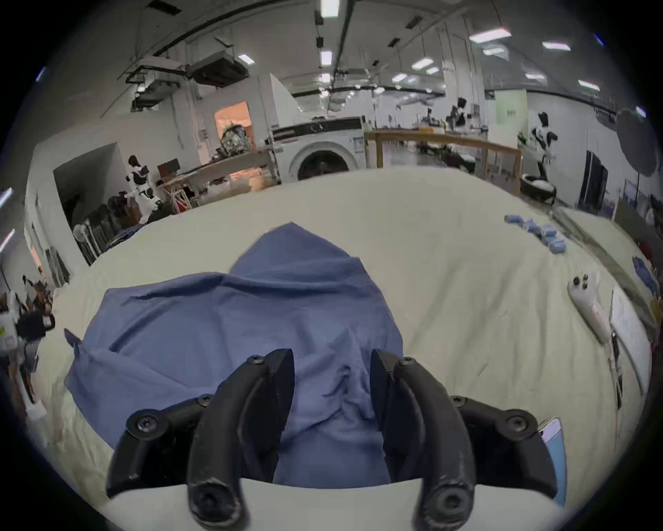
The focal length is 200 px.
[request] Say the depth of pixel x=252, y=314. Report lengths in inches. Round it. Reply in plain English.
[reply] In camera coordinates, pixel x=252, y=314 has a depth of 9 in.
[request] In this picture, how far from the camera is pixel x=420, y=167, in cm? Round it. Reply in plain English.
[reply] From the lens, pixel x=420, y=167 is about 79 cm away.
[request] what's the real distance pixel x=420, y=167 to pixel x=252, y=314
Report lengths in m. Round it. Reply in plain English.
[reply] The distance separating pixel x=420, y=167 and pixel x=252, y=314 is roughly 0.93 m.
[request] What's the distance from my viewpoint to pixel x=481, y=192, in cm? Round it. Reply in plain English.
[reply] Seen from the camera, pixel x=481, y=192 lies at a depth of 50 cm.
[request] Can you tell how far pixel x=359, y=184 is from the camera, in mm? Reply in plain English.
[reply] Pixel x=359, y=184 is at a depth of 616 mm.
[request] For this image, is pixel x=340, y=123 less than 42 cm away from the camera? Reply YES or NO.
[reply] NO
